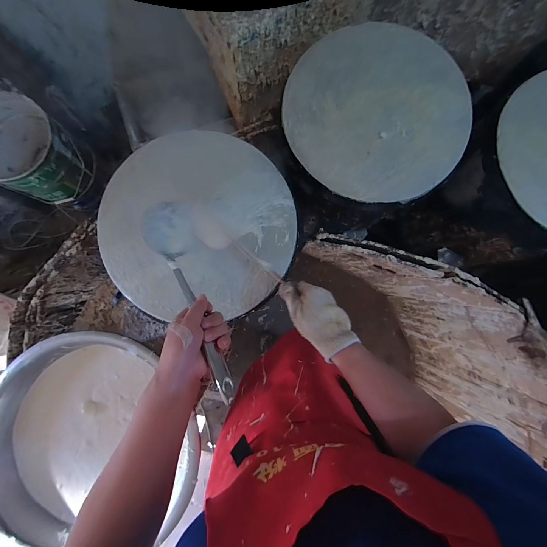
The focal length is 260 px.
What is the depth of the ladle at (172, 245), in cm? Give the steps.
Opposite edges: (174, 202), (225, 403)
Actual span: about 31.1 cm
Span in pixels = sqrt((225 - 174)^2 + (403 - 202)^2) = 207 px
Depth = focal length * actual span / span in pixels = 260 * 31.1 / 207 = 39.1 cm
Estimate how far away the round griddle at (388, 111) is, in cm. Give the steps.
Opposite edges: (280, 111), (472, 111)
Actual span: about 38.3 cm
Span in pixels = 472 - 280 = 192 px
Depth = focal length * actual span / span in pixels = 260 * 38.3 / 192 = 51.9 cm
